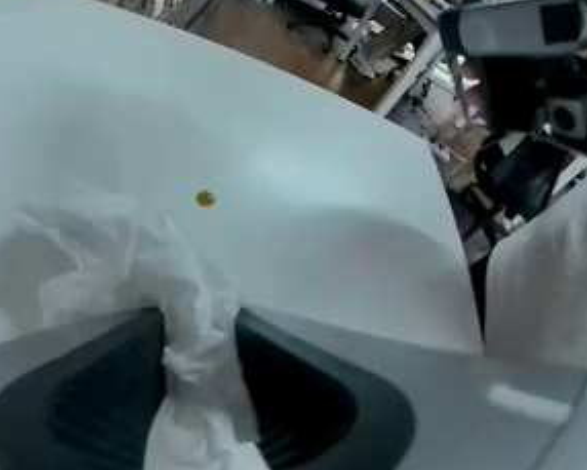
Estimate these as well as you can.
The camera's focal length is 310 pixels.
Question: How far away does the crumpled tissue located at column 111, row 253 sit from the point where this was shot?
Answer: 4.2 inches

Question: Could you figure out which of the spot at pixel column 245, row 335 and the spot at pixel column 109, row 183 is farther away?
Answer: the spot at pixel column 109, row 183

